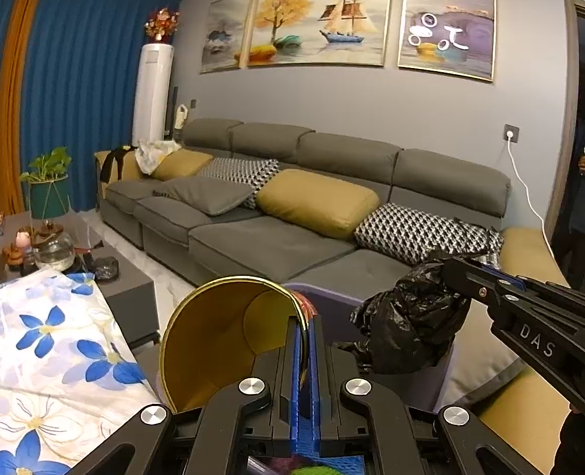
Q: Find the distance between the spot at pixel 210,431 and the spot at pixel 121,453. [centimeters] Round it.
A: 2cm
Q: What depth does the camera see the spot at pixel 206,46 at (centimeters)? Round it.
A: 259cm
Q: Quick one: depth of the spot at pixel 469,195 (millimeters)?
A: 1405mm
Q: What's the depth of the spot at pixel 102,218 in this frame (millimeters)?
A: 2481mm
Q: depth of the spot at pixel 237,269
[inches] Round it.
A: 51in
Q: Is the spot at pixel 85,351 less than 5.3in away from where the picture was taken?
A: No
